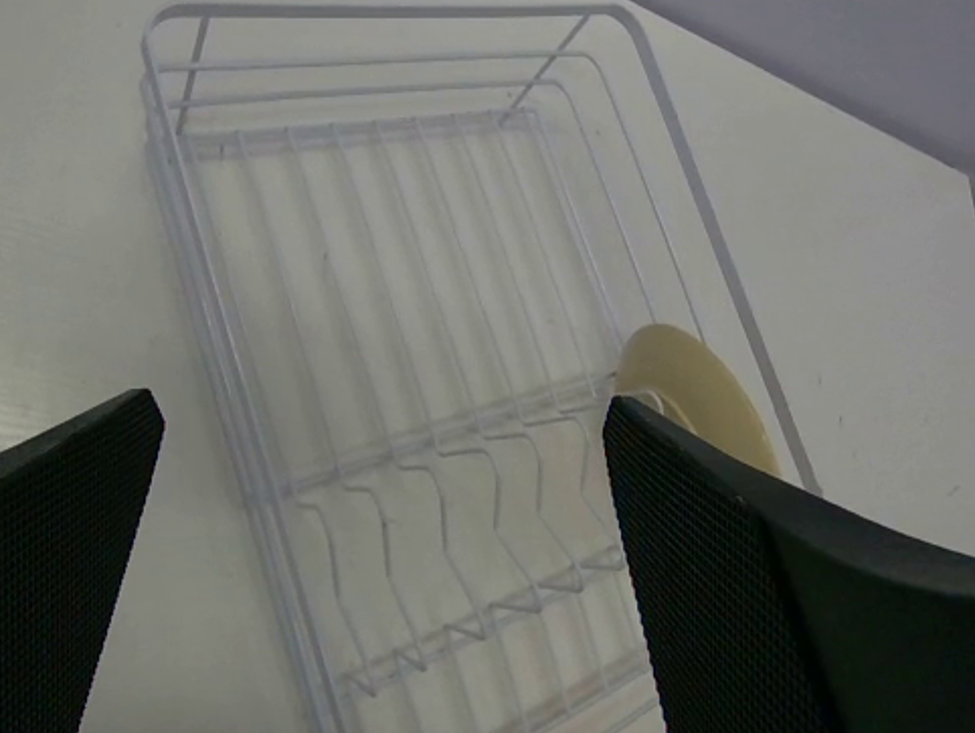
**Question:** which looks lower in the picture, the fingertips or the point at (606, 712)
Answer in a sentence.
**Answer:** In the picture, the point at (606, 712) appears lower than the fingertips.

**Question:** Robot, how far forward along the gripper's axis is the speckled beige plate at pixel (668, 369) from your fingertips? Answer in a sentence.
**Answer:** Only counting the approach direction, the speckled beige plate is forward of the fingertip plane by 17.5 centimetres.

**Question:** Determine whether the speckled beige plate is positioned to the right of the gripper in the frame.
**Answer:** yes

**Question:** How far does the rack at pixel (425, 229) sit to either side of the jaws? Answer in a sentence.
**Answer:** The TCP must translate sideways to align with the rack, by 1.4 centimetres right.

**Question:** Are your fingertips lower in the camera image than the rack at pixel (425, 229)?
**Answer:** Yes.

